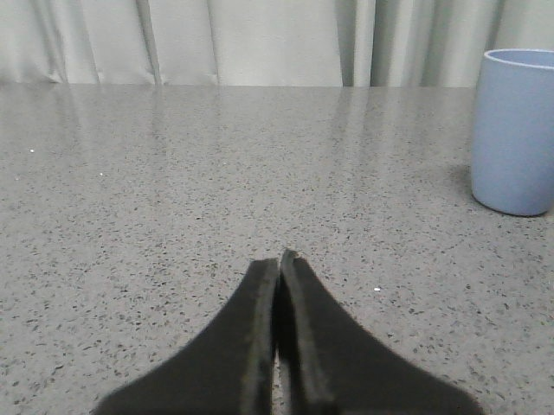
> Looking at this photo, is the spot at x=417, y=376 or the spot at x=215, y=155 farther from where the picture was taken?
The spot at x=215, y=155
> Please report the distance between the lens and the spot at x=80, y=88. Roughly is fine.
628 millimeters
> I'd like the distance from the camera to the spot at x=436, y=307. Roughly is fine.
218 millimeters
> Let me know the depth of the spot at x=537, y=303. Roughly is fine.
222 millimeters
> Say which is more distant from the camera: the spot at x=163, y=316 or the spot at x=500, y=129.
The spot at x=500, y=129
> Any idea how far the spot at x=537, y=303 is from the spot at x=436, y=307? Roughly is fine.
53 millimeters
